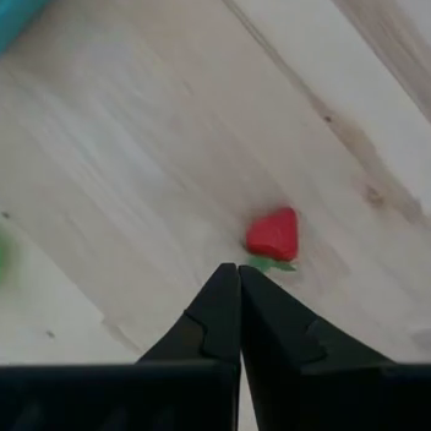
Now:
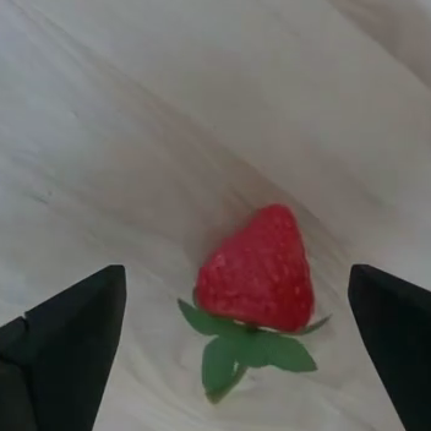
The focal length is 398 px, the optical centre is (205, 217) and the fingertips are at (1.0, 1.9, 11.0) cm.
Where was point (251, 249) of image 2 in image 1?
[275, 221]
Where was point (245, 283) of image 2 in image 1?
[271, 234]
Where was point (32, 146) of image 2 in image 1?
[186, 160]
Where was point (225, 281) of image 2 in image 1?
[262, 236]
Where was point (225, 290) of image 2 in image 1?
[262, 240]
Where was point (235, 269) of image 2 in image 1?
[266, 232]
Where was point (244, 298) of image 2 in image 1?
[269, 241]
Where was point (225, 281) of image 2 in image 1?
[261, 237]
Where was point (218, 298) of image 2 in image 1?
[258, 244]
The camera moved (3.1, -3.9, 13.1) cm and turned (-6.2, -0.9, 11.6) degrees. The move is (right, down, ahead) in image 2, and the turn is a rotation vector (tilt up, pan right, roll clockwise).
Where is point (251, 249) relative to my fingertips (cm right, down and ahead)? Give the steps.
Same point in image 1: (275, 221)
Lens distortion: small
With the camera's turn undone = (275, 221) rotated by (6.2, 0.9, -11.6) degrees = (277, 163)
Shift in y = 163 − 249 = -86 px
Pixels from centre = 163 − 217 = -54 px
Depth = (focal length × move down − pixels from centre × move ahead) / shift = (398 × (-3.9) − (-54) × 13.1) / (-86) = (-1552.2 − (-707.4)) / (-86) = -844.8 / (-86) = 9.8 cm
Right of the camera = (x − centre x) × depth / focal length = (251 − 205) × 9.8 / 398 = 1.1 cm
Down from the camera = (y − centre y) × depth / focal length = (249 − 217) × 9.8 / 398 = 0.8 cm
Offset = (right, down, depth) − fingertips = (1.1, 0.8, 9.8) − (1.0, 1.9, 11.0) = (0.1, -1.1, -1.2) cm
Would the fingertips close on that exact spot? maybe
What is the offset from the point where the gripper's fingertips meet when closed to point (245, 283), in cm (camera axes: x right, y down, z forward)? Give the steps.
Same point in image 1: (271, 234)
Lens distortion: small
With the camera's turn undone = (271, 234) rotated by (6.2, 0.9, -11.6) degrees = (275, 177)
Shift in y = 177 − 283 = -106 px
Pixels from centre = 177 − 217 = -40 px
Depth = (focal length × move down − pixels from centre × move ahead) / shift = (398 × (-3.9) − (-40) × 13.1) / (-106) = (-1552.2 − (-524)) / (-106) = -1028.2 / (-106) = 9.7 cm
Right of the camera = (x − centre x) × depth / focal length = (245 − 205) × 9.7 / 398 = 1.0 cm
Down from the camera = (y − centre y) × depth / focal length = (283 − 217) × 9.7 / 398 = 1.6 cm
Offset = (right, down, depth) − fingertips = (1.0, 1.6, 9.7) − (1.0, 1.9, 11.0) = (0.0, -0.3, -1.3) cm
Would the fingertips close on that exact spot? yes
